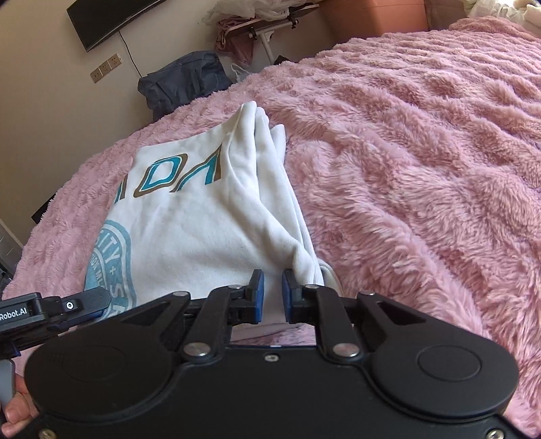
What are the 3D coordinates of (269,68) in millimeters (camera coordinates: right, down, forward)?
(-7, -484, 712)

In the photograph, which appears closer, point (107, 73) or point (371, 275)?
point (371, 275)

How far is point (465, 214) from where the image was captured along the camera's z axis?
13.6cm

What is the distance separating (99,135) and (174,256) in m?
1.85

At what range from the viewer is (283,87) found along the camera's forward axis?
44.7cm

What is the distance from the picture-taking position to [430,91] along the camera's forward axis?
10.25 inches

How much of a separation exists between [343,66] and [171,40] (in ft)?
4.42

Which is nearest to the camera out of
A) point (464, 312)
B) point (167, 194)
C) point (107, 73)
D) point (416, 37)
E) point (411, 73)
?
point (464, 312)

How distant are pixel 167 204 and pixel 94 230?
8.39 inches

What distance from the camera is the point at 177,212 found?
0.681 feet

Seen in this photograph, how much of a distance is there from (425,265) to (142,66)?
1.78 meters

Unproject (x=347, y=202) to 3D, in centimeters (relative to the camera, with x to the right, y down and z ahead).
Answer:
(5.7, -1.2, 18.4)

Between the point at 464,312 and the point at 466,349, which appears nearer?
the point at 466,349

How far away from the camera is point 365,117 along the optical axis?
0.887ft

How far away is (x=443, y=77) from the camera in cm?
24.9

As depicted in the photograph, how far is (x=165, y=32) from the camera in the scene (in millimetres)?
1151

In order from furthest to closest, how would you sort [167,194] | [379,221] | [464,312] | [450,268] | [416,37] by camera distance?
[416,37] → [167,194] → [379,221] → [450,268] → [464,312]

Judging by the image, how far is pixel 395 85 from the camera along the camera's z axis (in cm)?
28.7

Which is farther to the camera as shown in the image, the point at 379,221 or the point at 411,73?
the point at 411,73

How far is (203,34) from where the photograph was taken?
3.950ft

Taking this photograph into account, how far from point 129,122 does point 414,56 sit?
170.9 cm

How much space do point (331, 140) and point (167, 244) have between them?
0.19 m

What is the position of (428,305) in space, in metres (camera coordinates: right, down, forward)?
(0.079, 0.044, 0.104)
